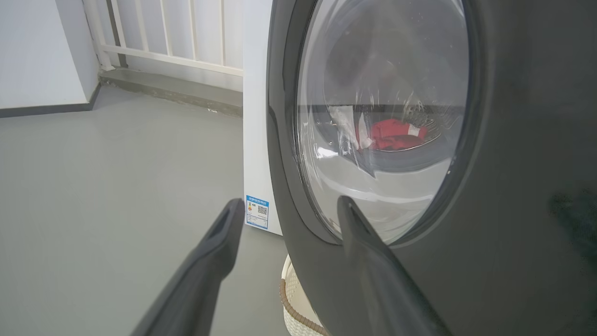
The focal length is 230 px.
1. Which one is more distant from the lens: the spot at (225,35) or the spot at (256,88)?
the spot at (225,35)
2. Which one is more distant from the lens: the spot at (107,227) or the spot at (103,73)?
the spot at (103,73)
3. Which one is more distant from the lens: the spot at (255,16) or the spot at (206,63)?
the spot at (206,63)
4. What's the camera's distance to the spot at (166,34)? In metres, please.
about 1.31 m
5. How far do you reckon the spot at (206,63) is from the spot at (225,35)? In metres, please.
about 0.20 m
